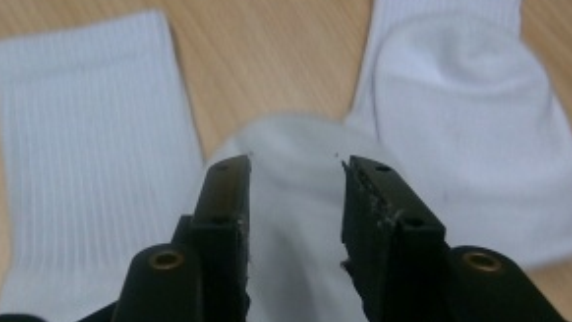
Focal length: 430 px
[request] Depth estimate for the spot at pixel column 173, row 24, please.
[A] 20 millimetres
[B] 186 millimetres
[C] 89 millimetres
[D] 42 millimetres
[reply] B
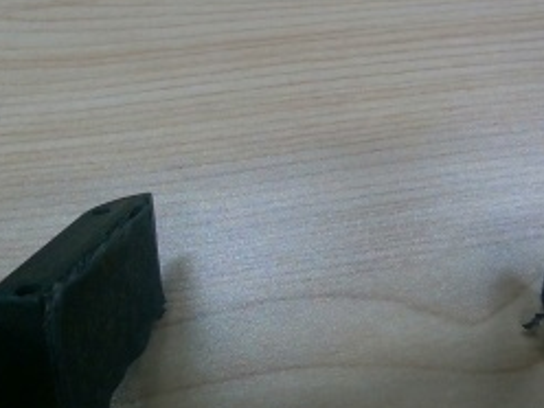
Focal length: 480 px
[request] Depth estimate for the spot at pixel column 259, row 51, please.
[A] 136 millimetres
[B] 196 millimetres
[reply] A
